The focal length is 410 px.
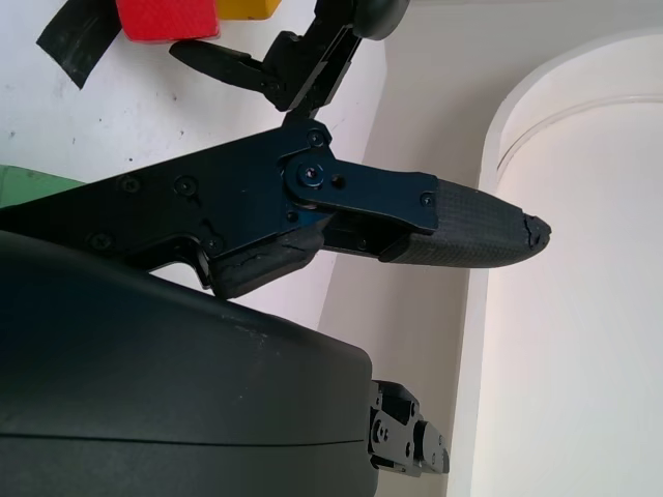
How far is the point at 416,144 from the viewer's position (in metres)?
0.797

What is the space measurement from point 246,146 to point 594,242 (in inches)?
27.02

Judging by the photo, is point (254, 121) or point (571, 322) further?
point (571, 322)

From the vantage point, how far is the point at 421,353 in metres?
0.624

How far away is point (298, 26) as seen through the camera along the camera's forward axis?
0.460 m

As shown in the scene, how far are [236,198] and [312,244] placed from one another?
1.7 cm

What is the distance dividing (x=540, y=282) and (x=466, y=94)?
0.415 metres

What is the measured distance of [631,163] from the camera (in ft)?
2.205

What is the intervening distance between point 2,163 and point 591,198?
2.433 feet

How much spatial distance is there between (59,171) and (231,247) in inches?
7.64

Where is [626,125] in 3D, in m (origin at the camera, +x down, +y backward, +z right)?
(-0.216, -0.703, 0.498)

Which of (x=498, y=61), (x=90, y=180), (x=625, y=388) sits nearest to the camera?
(x=90, y=180)

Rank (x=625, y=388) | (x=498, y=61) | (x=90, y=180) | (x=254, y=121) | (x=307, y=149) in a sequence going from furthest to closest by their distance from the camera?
(x=498, y=61) → (x=625, y=388) → (x=254, y=121) → (x=90, y=180) → (x=307, y=149)

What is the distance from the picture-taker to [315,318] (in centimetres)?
66.4

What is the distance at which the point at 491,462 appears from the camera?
0.542 m

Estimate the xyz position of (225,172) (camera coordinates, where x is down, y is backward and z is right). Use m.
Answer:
(-0.015, -0.080, -0.023)

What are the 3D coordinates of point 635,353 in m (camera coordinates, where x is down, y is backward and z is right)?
(0.142, -0.552, 0.404)

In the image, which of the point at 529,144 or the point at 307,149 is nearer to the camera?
the point at 307,149

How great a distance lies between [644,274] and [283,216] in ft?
2.258

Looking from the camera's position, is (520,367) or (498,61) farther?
(498,61)

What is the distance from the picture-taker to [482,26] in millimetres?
882

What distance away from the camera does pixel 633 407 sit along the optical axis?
527 millimetres

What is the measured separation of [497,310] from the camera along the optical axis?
619 millimetres
